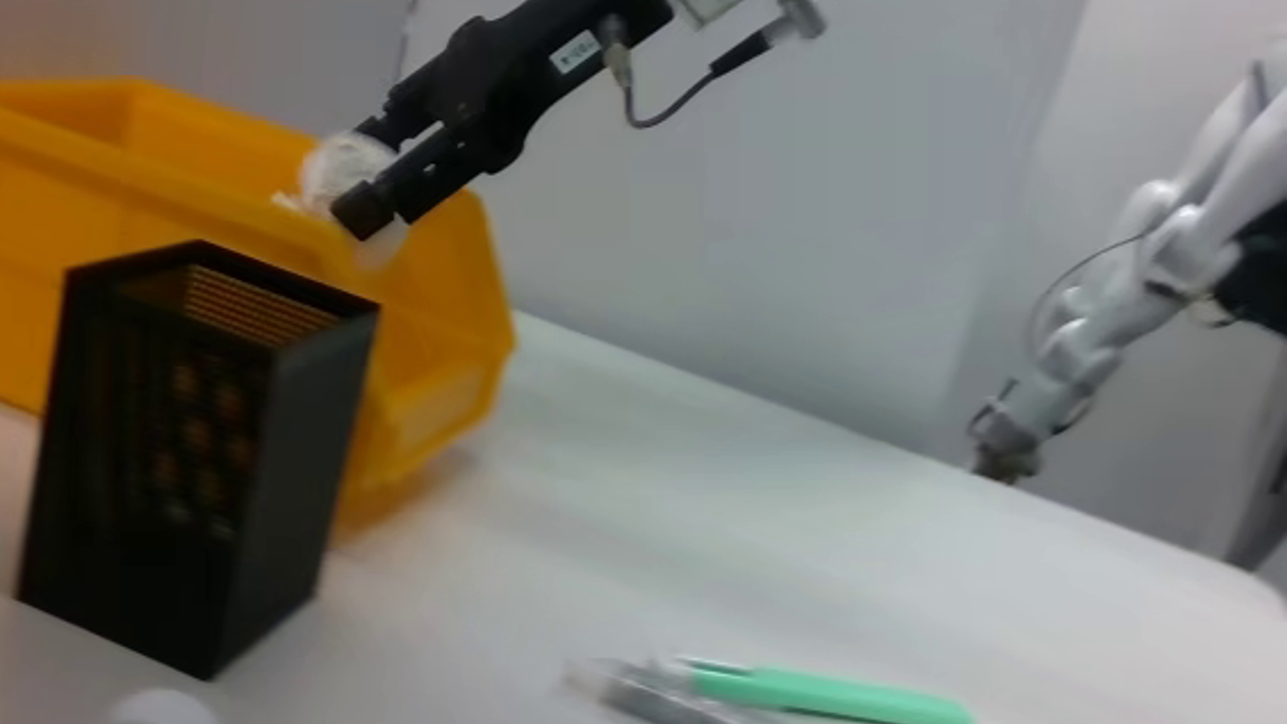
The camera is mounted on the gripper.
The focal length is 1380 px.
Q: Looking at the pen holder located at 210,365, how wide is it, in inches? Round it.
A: Roughly 4 inches
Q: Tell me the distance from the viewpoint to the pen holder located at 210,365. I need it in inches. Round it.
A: Roughly 16 inches
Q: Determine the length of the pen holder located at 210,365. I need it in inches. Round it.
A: Roughly 5 inches
